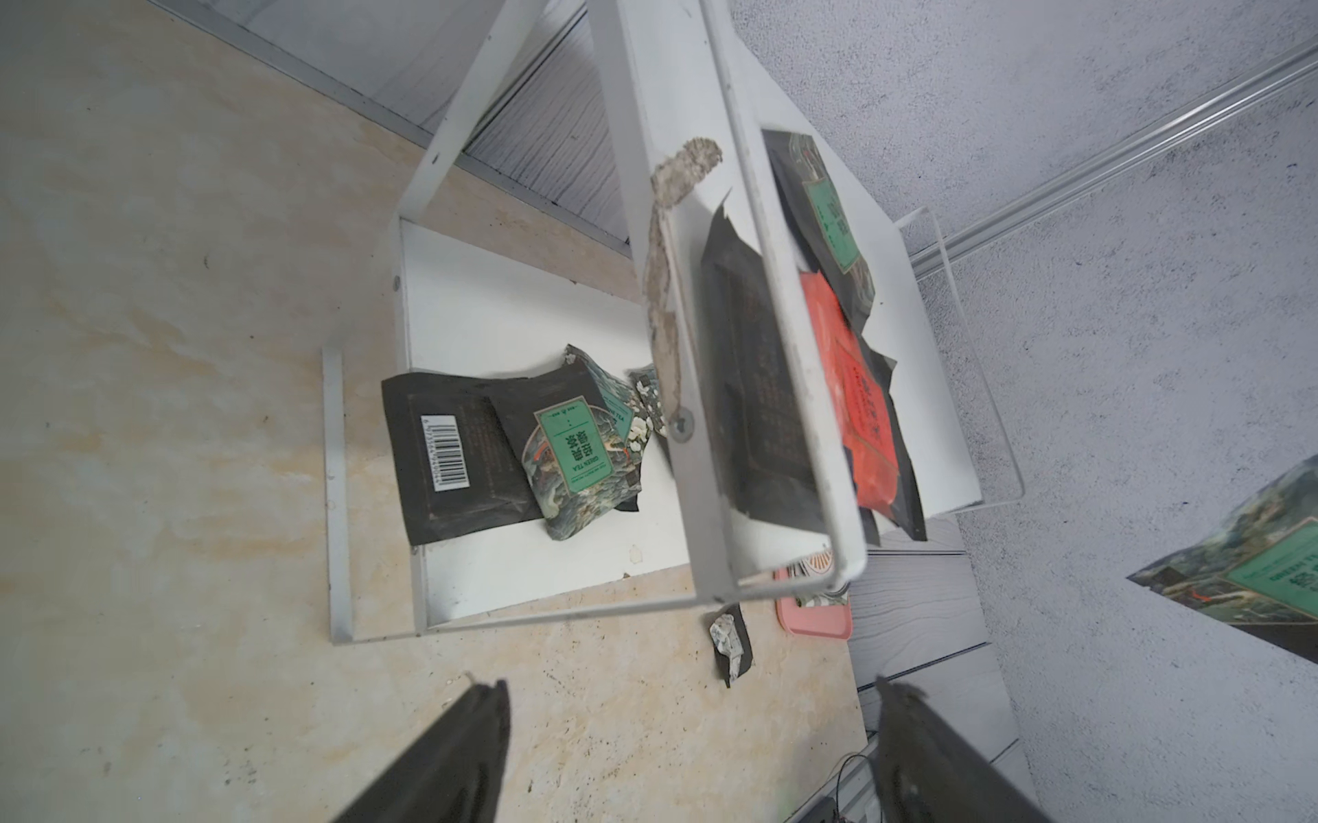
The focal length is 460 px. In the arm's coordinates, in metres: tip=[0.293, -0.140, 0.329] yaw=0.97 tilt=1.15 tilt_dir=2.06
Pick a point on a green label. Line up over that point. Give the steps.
Green label: pixel (570, 426)
Spot straight below the gripper: (312, 693)
Offset right in the image ≈ 0.052 m
Offset up in the image ≈ 0.130 m
Image right, in the arm's axes = (cos(yaw), sin(yaw)) = (cos(0.97), sin(0.97)) = (0.565, 0.825)
Image up, in the arm's axes = (-sin(yaw), cos(yaw)) = (-0.825, 0.565)
Move = offset right × image right + offset up × image up = 0.052 × (0.565, 0.825) + 0.130 × (-0.825, 0.565) = (-0.078, 0.116) m
New position = tip + move = (0.293, -0.140) + (-0.078, 0.116) = (0.215, -0.024) m
Distance to move = √((-0.078)² + 0.116²) = 0.140 m
Lined up already (within 0.02 m)? 0.140 ≥ 0.02, so no
